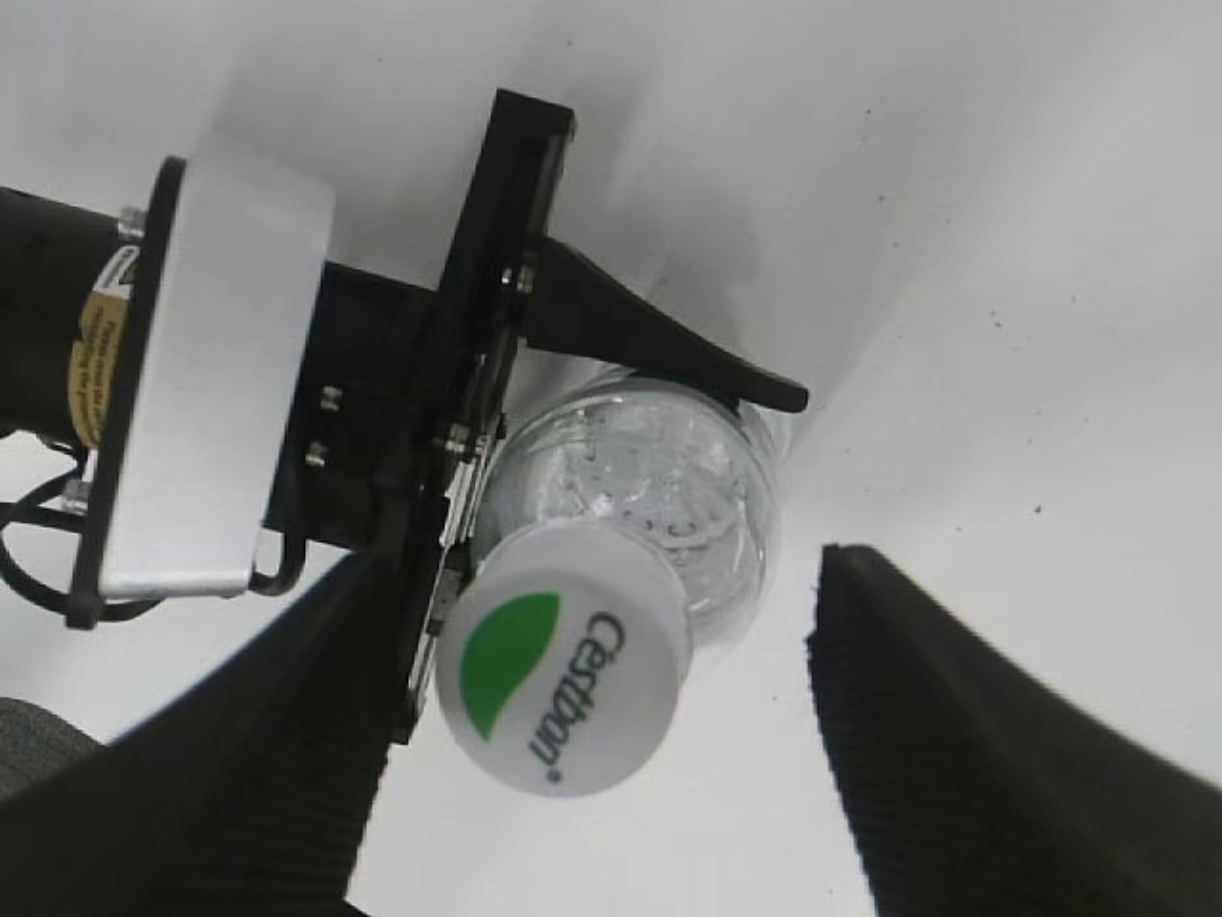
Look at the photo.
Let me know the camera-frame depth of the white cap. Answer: 12.5 centimetres
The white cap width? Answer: 3.3 centimetres
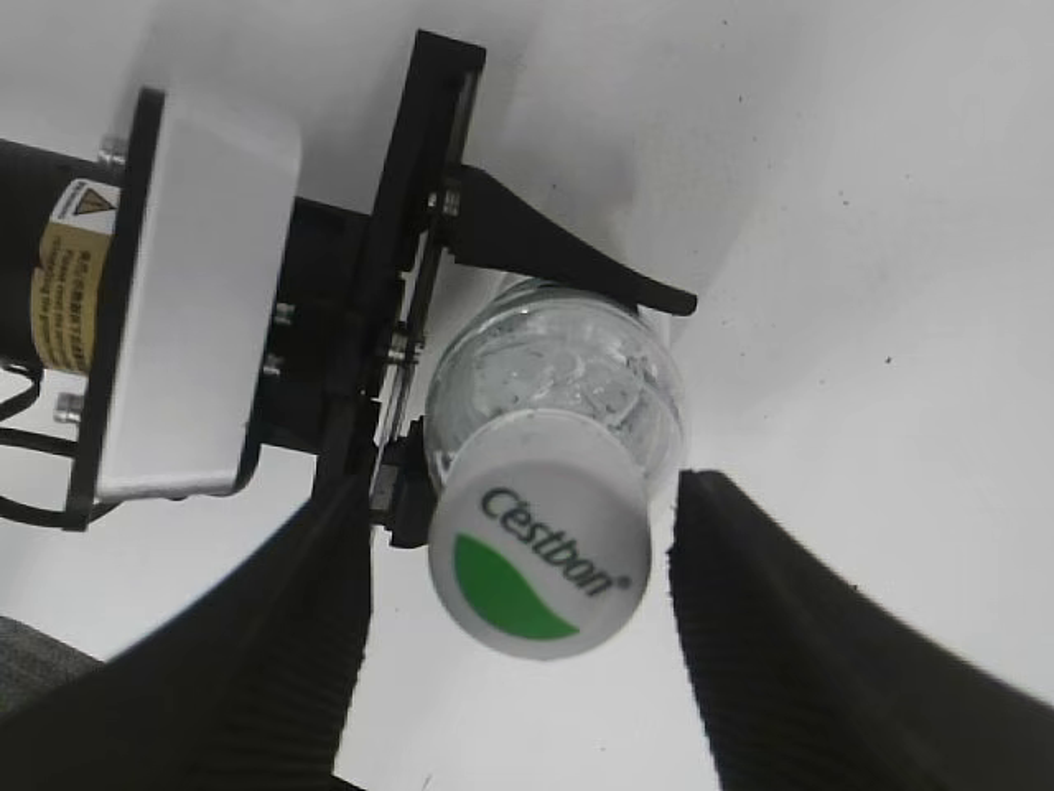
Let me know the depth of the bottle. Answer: 12.7 centimetres
